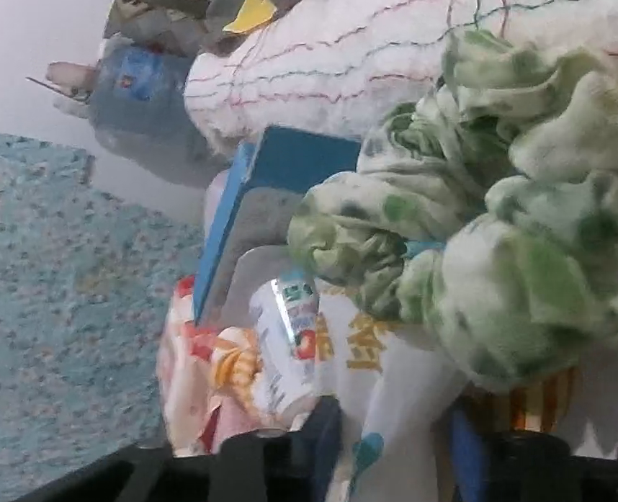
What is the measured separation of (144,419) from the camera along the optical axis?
1.666 meters

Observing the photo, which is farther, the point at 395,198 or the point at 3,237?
the point at 3,237

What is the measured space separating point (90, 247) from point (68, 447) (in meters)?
0.675

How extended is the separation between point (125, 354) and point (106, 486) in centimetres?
167.1

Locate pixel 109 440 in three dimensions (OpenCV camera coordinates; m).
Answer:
(-0.691, 0.615, 1.634)

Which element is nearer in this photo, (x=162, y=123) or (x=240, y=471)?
(x=240, y=471)

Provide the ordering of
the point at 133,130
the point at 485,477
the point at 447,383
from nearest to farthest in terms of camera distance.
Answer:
the point at 485,477 < the point at 447,383 < the point at 133,130

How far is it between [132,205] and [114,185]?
0.280 feet

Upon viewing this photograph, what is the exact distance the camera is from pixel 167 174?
160.9cm

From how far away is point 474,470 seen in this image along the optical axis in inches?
3.24

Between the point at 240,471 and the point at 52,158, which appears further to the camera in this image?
the point at 52,158

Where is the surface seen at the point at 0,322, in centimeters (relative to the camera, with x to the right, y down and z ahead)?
(-99.1, 20.0, 148.3)

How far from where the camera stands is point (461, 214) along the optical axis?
92 mm

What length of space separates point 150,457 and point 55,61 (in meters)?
1.661

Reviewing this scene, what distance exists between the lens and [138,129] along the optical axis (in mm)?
1386

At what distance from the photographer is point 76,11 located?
1.419m

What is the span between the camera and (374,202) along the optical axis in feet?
0.316

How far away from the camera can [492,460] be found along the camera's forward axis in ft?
0.266

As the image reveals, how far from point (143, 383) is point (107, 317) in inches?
9.72

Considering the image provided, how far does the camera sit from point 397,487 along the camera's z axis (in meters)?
0.105

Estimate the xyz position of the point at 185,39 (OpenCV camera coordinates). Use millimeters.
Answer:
(-366, -600, 1417)

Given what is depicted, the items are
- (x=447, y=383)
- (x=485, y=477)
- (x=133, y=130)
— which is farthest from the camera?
(x=133, y=130)

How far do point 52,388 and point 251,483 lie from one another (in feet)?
5.727
